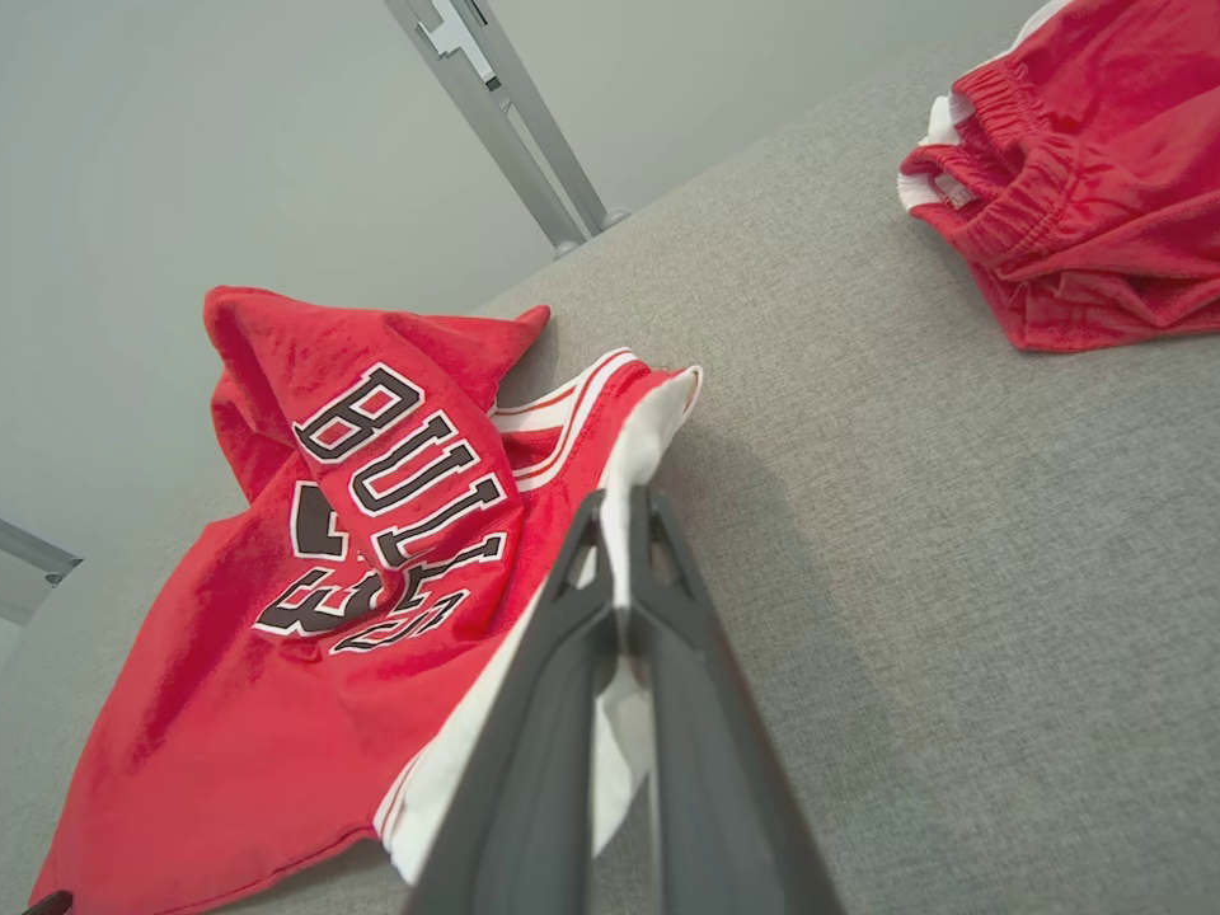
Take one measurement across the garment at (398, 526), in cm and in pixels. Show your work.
True size ≈ 24.0 cm
Edge pixels: (297, 870), (460, 318)
Size in the image = √((460 − 297)² + (870 − 318)²) = 576 px
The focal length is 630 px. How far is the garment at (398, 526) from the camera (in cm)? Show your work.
Depth = focal length × true size ÷ size in the image = 630 × 24.0 ÷ 576 = 26.2 cm
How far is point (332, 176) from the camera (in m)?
0.678
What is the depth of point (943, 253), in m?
0.253
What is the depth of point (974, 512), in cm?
18.8
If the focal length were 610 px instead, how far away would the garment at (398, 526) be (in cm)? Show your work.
Depth = focal length × true size ÷ size in the image = 610 × 24.0 ÷ 576 = 25.4 cm
